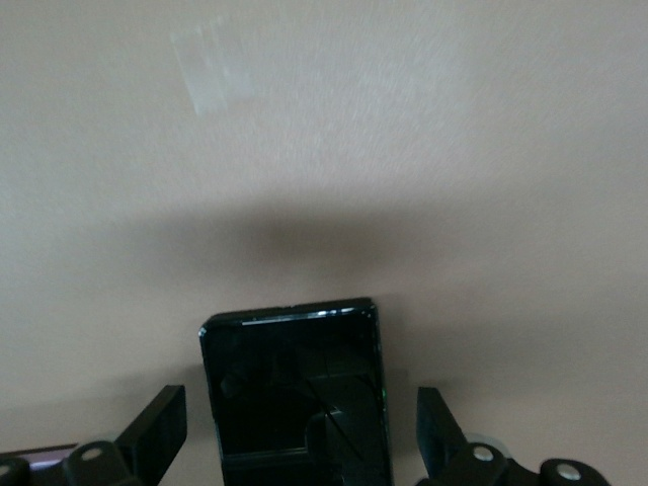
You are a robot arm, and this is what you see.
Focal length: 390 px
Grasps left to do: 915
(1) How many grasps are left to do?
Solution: There are 915 grasps left to do.
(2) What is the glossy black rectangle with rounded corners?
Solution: It looks like a phone.
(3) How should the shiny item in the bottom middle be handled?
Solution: Hold it gently by its edges so its glass doesn't get scratched or cracked.
(4) How far away from the viewer does the phone @ <296, 398> sit, in meters? Round it.
Solution: about 0.15 m
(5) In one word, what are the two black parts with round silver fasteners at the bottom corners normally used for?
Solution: Gripping
(6) At what distance from the camera does the point at <36, 303> appear, in meters? Round it.
Solution: about 0.16 m
